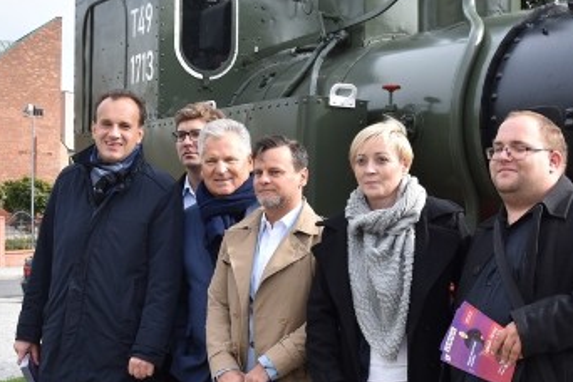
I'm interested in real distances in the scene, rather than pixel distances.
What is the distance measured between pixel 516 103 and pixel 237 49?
261cm

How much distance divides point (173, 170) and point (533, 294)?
319 centimetres

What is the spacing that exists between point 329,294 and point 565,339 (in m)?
0.87

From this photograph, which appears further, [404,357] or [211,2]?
[211,2]

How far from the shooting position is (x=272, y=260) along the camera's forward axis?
12.4 feet

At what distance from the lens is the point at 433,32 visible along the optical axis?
5.13 metres

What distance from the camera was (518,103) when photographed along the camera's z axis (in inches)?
170

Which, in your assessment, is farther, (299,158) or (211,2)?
(211,2)

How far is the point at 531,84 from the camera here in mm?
4271

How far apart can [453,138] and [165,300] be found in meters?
1.40

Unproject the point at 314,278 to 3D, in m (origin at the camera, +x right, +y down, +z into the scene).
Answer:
(0.09, 0.30, 3.65)

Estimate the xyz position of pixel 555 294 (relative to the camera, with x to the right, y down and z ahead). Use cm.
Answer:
(78, 30, 310)

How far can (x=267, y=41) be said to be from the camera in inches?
261

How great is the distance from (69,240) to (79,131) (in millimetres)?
3691

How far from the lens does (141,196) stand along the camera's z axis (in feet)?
13.6

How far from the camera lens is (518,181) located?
126 inches

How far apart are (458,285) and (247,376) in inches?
31.7

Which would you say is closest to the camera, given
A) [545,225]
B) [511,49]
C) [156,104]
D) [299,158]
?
[545,225]

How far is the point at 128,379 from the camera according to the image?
161 inches

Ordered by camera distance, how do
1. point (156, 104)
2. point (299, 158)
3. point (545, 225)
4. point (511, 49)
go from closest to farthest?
point (545, 225) → point (299, 158) → point (511, 49) → point (156, 104)

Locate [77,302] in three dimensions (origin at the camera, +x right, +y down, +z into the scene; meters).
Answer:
(-0.79, 0.42, 4.12)

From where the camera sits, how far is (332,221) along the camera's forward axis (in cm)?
364

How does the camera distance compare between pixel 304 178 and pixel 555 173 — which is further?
pixel 304 178
